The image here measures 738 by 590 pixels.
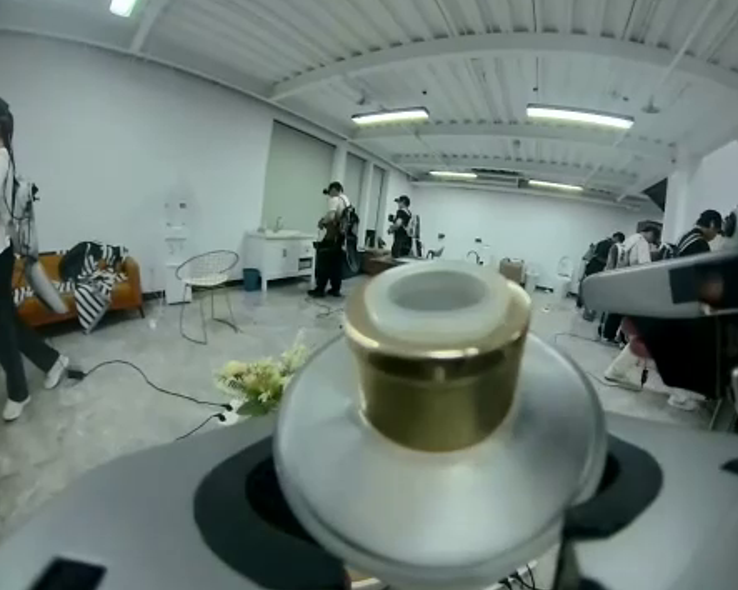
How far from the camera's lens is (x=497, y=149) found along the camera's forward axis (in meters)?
3.900

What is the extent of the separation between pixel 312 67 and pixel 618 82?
3352 millimetres

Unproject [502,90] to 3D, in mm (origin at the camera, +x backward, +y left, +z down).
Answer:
(-2124, -1421, -2402)

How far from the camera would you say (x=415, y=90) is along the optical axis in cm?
261.9

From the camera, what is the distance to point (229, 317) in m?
2.508

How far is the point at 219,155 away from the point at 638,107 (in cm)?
505.2

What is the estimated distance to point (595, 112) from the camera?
1502mm

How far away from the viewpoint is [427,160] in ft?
16.744

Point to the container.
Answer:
[438,357]

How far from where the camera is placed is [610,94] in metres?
1.377

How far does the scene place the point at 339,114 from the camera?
3706 millimetres

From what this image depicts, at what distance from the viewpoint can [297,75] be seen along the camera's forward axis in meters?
2.602

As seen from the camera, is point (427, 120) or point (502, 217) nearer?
point (427, 120)

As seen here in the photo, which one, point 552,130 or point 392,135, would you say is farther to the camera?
point 392,135

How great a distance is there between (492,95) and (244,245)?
3.857m

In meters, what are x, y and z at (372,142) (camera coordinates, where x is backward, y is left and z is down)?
(-4.820, 0.043, -3.185)

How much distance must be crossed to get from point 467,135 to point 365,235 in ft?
10.423
